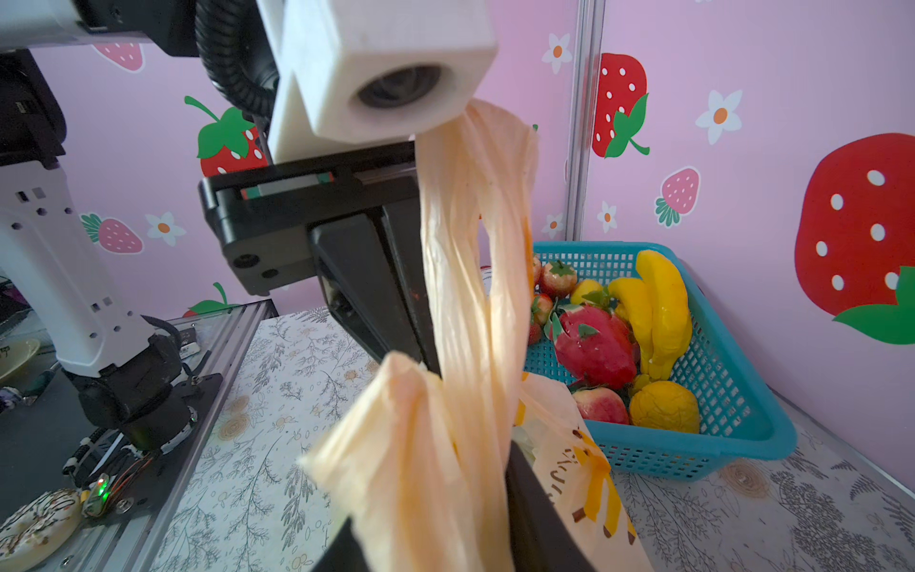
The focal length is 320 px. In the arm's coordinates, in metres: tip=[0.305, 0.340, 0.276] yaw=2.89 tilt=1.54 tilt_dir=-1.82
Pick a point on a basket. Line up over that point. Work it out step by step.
Basket: at (748, 427)
Where the gripper would land: (448, 461)
Error right in the picture ≈ 0.255 m
Error up in the picture ≈ 0.129 m
Picture right, in the arm's axes = (cos(yaw), sin(yaw)) = (cos(2.89), sin(2.89)) = (-0.969, 0.249)
Picture up, in the arm's axes = (-sin(yaw), cos(yaw)) = (-0.249, -0.969)
Move = error right × picture right + error up × picture up = 0.255 × (-0.969, 0.249) + 0.129 × (-0.249, -0.969) = (-0.279, -0.062) m
New position = tip + move = (0.305, 0.340) + (-0.279, -0.062) = (0.026, 0.278) m
Distance to move = √((-0.279)² + (-0.062)²) = 0.286 m
Lined up already (within 0.02 m)? 0.286 ≥ 0.02, so no
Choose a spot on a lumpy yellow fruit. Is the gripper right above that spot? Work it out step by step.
Lumpy yellow fruit: at (665, 406)
Where the gripper would land: (448, 461)
Error right in the picture ≈ 0.211 m
Error up in the picture ≈ 0.170 m
Picture right, in the arm's axes = (cos(yaw), sin(yaw)) = (cos(2.89), sin(2.89)) = (-0.969, 0.249)
Picture up, in the arm's axes = (-sin(yaw), cos(yaw)) = (-0.249, -0.969)
Move = error right × picture right + error up × picture up = 0.211 × (-0.969, 0.249) + 0.170 × (-0.249, -0.969) = (-0.247, -0.112) m
New position = tip + move = (0.305, 0.340) + (-0.247, -0.112) = (0.058, 0.228) m
Distance to move = √((-0.247)² + (-0.112)²) = 0.271 m
Lined up (within 0.02 m)? 0.271 ≥ 0.02, so no
